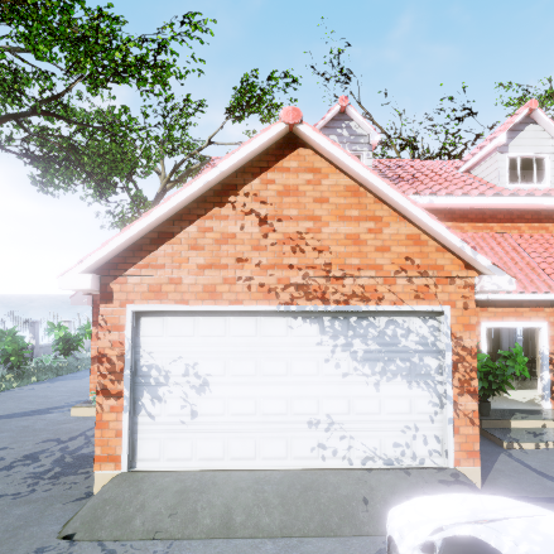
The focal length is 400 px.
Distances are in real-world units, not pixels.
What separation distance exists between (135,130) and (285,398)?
1086 centimetres

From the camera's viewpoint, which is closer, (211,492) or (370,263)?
(211,492)

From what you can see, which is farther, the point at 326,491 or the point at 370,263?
the point at 370,263

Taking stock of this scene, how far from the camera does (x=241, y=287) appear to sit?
6.49m

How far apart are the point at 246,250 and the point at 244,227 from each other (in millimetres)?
373

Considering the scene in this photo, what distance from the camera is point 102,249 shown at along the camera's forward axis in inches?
248

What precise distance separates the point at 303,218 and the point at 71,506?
5.47m

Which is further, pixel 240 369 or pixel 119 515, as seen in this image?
pixel 240 369

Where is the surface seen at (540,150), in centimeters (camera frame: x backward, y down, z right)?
(-1276, -407, 854)

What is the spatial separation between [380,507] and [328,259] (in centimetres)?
365

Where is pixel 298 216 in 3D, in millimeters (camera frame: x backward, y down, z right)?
(-6593, -980, 363)

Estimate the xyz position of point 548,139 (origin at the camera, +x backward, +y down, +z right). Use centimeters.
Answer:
(-1281, -445, 882)

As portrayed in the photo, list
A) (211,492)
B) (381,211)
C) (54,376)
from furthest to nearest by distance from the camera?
(54,376) → (381,211) → (211,492)

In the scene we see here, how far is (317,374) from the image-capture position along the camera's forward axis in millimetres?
6445

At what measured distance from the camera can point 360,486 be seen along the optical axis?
5.71 m

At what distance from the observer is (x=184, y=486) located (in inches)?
229

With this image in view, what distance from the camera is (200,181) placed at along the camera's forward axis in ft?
20.9

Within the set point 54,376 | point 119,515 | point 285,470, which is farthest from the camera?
point 54,376

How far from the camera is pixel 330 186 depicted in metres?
6.63

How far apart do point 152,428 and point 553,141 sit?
565 inches

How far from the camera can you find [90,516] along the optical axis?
17.4 ft

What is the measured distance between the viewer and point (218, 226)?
21.6 feet

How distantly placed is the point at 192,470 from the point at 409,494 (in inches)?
128
